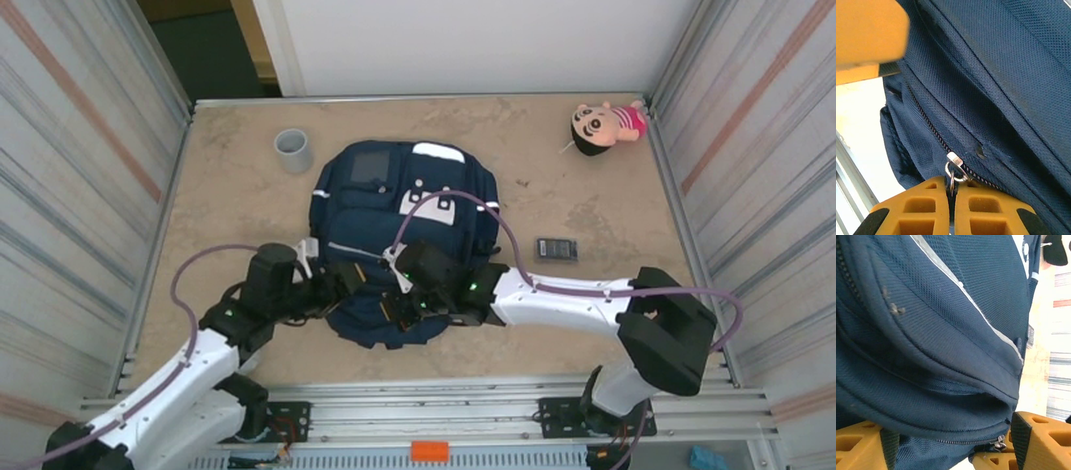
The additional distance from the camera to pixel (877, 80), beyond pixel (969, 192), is 17.1 cm.
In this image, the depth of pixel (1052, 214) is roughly 7.6 cm.
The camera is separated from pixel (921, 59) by 8.8 cm.
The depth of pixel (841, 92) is 26.9 cm.
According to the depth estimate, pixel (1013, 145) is 8.3 cm from the camera.
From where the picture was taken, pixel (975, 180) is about 8.1 cm away.
